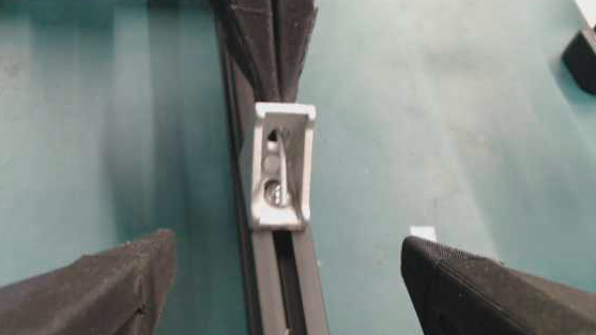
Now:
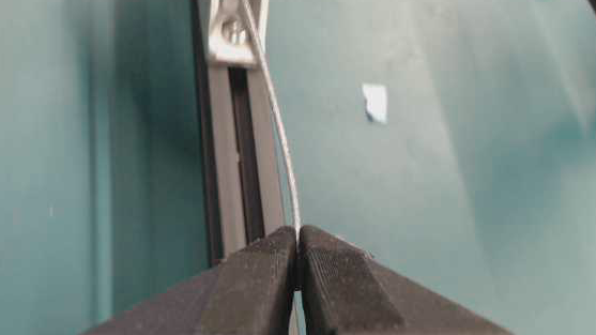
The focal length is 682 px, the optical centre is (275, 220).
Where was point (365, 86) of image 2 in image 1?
[413, 228]
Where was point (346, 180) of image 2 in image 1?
[400, 332]
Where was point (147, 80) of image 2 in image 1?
[189, 239]
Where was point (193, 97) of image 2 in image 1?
[236, 254]
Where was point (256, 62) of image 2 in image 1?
[301, 223]
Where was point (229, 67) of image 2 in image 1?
[273, 231]
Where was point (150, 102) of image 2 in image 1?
[193, 262]
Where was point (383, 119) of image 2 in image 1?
hidden
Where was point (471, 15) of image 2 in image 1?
[515, 142]
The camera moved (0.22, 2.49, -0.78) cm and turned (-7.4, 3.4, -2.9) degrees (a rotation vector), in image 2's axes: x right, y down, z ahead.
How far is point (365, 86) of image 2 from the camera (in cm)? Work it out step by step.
In image 1: (413, 228)
Lens distortion: small
With the camera's turn undone = (413, 228) rotated by (7.4, -3.4, 2.9) degrees = (374, 146)
Parallax in y = 146 - 86 = 60 px
Pixels from centre = 146 - 220 = -74 px
Depth = (focal length · move down - pixels from centre · move ahead) / parallax = (682 · 2.49 - (-74) · (-0.78)) / 60 = (1698.18 - 57.72) / 60 = 1640.46 / 60 = 27.3 cm
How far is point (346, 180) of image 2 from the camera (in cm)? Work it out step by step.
In image 1: (400, 332)
Lens distortion: small
With the camera's turn undone = (400, 332) rotated by (7.4, -3.4, 2.9) degrees = (354, 247)
Parallax in y = 247 - 180 = 67 px
Pixels from centre = 247 - 220 = 27 px
Depth = (focal length · move down - pixels from centre · move ahead) / parallax = (682 · 2.49 - 27 · (-0.78)) / 67 = (1698.18 - (-21.06)) / 67 = 1719.24 / 67 = 25.7 cm
